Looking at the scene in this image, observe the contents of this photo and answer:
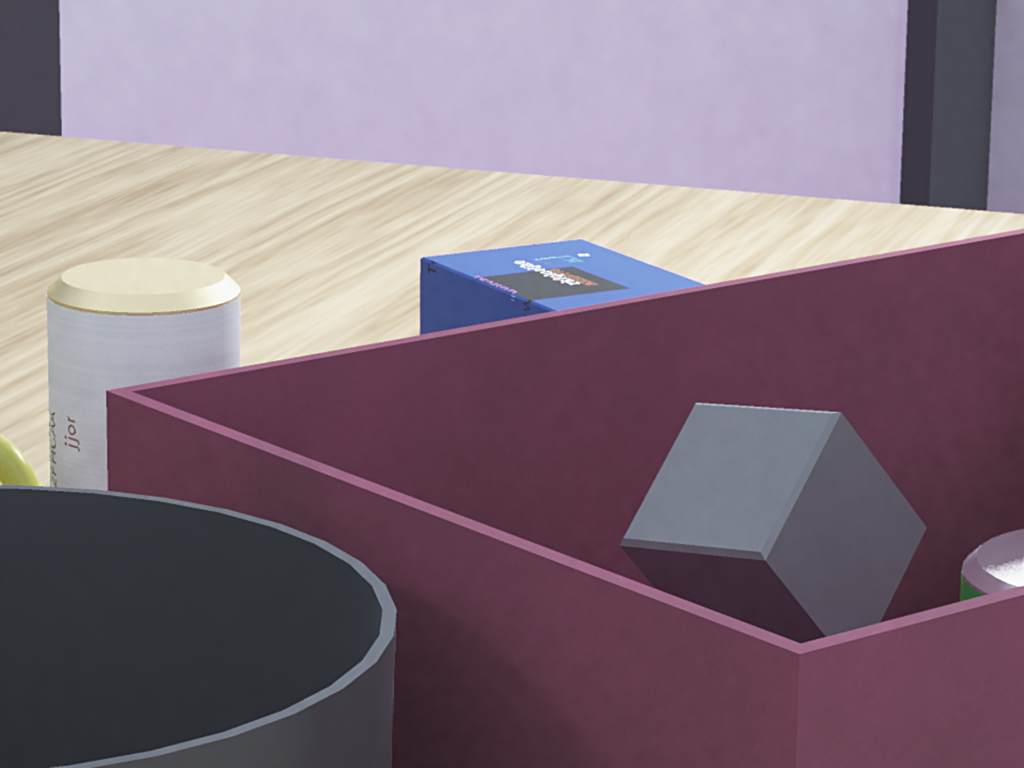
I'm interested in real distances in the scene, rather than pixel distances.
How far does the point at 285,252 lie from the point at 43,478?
0.377m

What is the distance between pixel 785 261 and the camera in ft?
5.372

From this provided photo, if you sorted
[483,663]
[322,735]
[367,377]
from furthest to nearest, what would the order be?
[367,377]
[483,663]
[322,735]

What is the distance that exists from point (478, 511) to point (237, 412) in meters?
0.091

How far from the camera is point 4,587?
868mm

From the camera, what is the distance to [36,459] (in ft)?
4.285

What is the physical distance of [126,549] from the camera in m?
0.860

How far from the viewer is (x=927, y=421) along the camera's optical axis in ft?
3.685

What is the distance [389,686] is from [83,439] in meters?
0.248

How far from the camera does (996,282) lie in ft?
3.707

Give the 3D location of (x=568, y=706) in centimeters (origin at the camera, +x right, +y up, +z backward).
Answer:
(1.2, -7.1, -80.0)

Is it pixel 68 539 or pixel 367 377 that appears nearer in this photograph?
pixel 68 539

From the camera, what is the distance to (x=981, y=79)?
3848mm

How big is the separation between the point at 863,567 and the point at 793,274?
165 mm

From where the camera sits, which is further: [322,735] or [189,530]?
[189,530]

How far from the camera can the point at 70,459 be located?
3.252ft

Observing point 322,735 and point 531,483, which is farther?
point 531,483

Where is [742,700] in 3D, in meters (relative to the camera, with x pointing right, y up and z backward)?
(0.048, -0.066, -0.753)

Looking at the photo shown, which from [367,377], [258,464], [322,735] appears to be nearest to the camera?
[322,735]

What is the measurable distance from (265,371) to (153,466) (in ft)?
0.170

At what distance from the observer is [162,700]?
2.837ft

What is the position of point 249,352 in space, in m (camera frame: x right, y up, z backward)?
(-0.106, 0.013, -1.462)

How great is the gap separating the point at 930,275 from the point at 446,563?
1.069 ft
